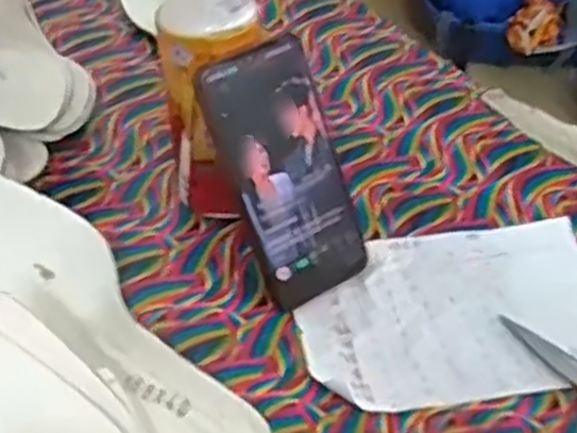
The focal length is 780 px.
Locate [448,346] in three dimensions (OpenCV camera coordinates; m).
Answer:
(0.102, 0.083, 0.502)

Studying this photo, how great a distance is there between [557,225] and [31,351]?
0.373 meters

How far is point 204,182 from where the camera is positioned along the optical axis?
0.544 meters

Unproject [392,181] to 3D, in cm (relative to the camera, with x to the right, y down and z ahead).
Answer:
(7.9, -2.6, 60.0)

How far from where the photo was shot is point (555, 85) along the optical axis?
1862mm

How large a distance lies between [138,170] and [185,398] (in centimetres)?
21.5

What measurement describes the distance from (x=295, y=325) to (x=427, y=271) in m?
0.103

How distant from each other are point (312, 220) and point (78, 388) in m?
0.190

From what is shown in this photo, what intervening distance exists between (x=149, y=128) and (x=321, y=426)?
0.962ft

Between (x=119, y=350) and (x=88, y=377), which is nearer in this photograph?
(x=88, y=377)

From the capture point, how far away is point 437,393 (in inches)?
18.97

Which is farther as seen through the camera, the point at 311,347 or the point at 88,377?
the point at 311,347

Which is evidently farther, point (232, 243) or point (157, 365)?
point (232, 243)

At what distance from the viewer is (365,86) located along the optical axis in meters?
0.682

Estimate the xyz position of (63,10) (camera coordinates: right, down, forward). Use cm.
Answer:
(-21.5, -19.6, 74.6)

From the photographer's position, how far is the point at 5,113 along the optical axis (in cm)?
55.5

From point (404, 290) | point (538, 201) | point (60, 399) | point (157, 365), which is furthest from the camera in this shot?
point (538, 201)

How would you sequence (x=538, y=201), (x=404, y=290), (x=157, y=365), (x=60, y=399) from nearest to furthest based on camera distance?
(x=60, y=399)
(x=157, y=365)
(x=404, y=290)
(x=538, y=201)

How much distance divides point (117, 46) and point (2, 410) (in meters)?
0.417

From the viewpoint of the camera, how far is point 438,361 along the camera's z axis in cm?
49.4

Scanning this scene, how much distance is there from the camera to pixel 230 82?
0.468m

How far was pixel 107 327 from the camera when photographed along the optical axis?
476 mm

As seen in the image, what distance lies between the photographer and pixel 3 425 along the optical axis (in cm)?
37.1
